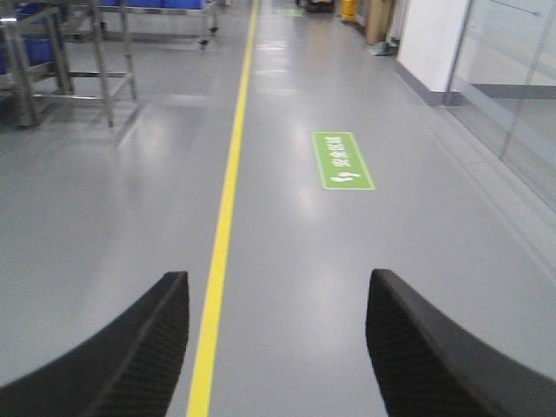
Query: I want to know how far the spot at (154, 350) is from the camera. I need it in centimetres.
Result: 9cm.
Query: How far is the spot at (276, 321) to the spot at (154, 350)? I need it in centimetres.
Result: 143cm.
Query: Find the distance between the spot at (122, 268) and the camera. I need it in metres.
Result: 1.66m.
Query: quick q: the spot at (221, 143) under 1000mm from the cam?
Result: No.
